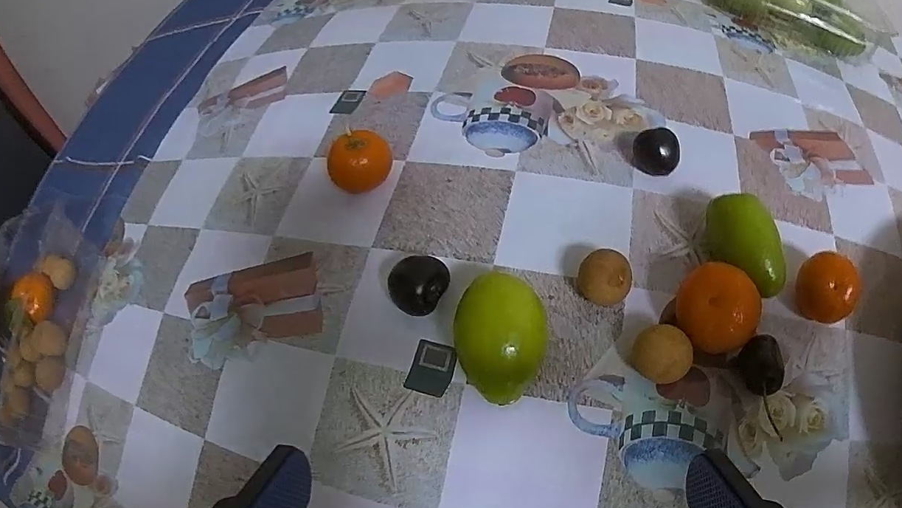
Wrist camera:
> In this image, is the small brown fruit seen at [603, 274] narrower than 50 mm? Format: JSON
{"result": true}
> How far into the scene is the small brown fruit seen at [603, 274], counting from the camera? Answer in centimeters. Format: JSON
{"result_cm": 19.5}
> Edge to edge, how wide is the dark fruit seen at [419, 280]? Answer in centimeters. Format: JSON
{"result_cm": 2.7}
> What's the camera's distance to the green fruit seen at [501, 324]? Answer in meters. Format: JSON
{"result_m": 0.176}
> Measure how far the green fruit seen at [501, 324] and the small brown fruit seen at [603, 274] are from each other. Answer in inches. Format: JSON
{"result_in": 2.1}
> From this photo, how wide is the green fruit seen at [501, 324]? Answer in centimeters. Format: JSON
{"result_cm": 3.8}
